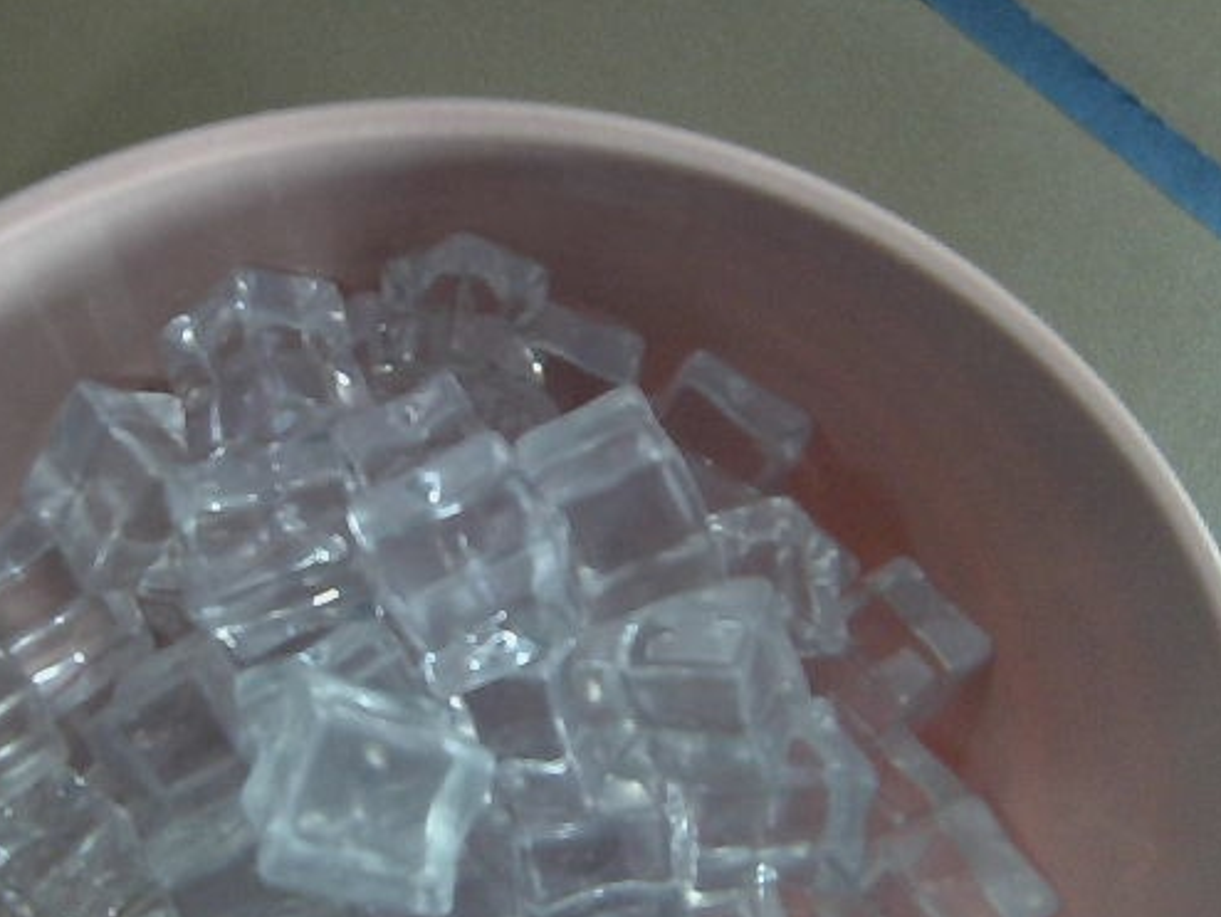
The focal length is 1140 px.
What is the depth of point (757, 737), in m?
0.150
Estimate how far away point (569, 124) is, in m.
0.114
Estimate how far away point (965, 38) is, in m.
0.210
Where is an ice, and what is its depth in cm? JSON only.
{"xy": [463, 547], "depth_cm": 14.7}
